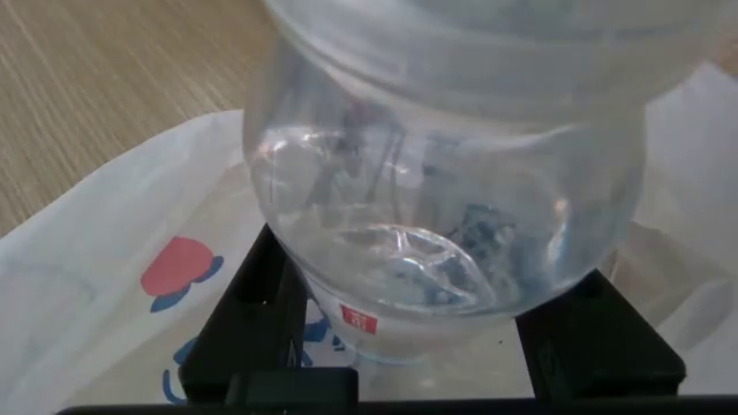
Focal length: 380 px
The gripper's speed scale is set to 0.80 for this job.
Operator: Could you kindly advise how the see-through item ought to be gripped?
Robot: Hold it gently but securely around its sides so the thin-looking wall isn't crushed.
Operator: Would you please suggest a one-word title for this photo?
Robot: Grasp
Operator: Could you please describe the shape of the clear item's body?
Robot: Rounded, narrowing towards the bottom
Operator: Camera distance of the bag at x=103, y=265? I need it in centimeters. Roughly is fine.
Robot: 18 centimeters.
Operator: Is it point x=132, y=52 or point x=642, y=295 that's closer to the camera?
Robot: Point x=642, y=295.
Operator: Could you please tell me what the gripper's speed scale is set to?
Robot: 0.80
